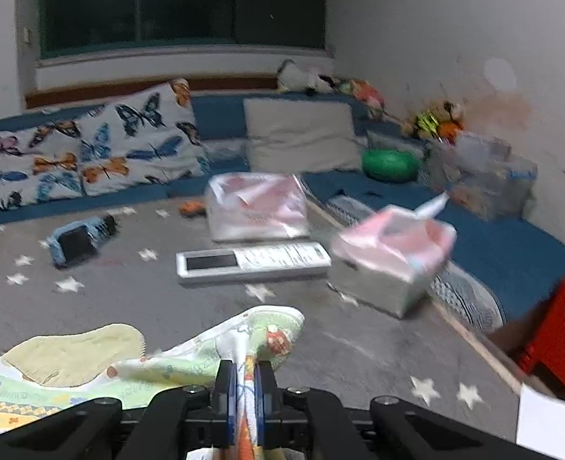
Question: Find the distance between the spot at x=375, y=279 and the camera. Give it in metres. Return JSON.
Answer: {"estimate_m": 0.35}

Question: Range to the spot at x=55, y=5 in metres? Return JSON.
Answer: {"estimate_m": 2.08}

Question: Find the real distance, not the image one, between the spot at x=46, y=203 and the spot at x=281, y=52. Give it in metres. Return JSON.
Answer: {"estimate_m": 1.91}

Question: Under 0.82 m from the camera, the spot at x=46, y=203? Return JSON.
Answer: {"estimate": false}

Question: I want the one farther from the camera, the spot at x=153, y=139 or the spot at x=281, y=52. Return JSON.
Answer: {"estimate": "spot at x=281, y=52"}

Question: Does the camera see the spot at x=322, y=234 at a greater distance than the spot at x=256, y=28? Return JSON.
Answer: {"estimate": false}

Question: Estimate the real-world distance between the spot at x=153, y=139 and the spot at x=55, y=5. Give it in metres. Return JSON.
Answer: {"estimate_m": 1.43}

